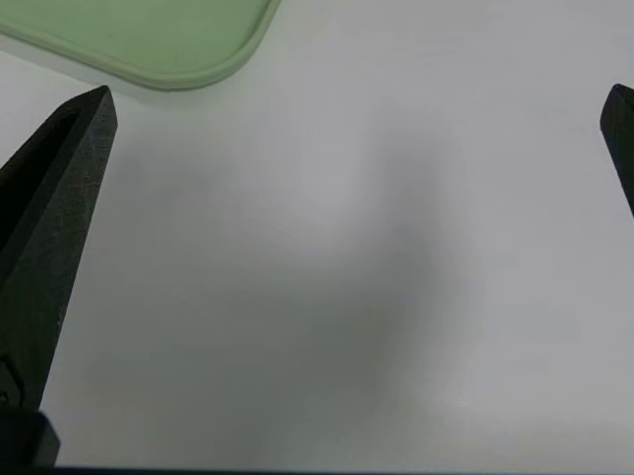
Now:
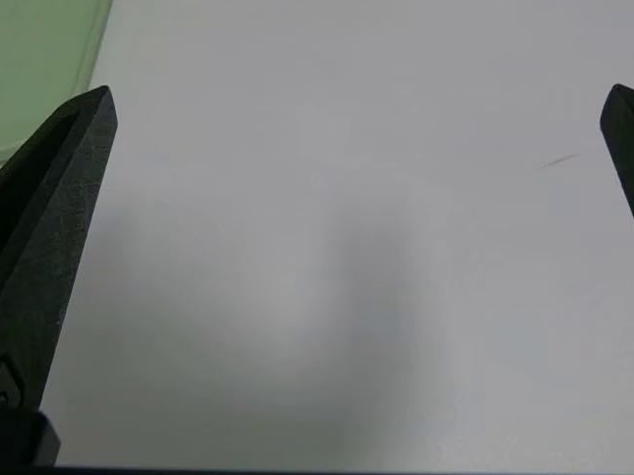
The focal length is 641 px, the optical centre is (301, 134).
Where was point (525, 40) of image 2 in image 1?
out of view
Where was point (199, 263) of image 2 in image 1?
[343, 266]
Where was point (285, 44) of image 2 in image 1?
[492, 40]
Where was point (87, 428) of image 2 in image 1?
[188, 409]
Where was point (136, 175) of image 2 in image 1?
[297, 145]
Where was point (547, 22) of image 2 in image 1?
out of view
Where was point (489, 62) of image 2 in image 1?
out of view
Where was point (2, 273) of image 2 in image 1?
on the gripper
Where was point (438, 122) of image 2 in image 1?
out of view
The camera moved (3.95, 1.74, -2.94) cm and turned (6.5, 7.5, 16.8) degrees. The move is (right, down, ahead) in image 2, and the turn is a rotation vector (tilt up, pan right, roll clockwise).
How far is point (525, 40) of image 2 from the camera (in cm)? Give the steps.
Same point in image 1: out of view, so can't triangulate
Estimated depth ~ 30.1 cm
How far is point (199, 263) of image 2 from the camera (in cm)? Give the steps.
Same point in image 1: (343, 266)
Lens distortion: small
Corrected for the turn = (343, 266) rotated by (-6.5, -7.5, -16.8) degrees = (308, 336)
Disparity in x = 308 - 199 = 109 px
Pixels from centre = 308 - 301 = 7 px
Depth = (focal length * move right - pixels from centre * move ahead) / disparity = (641 * 3.95 - 7 * (-2.94)) / 109 = (2531.95 - (-20.58)) / 109 = 2552.53 / 109 = 23.4 cm
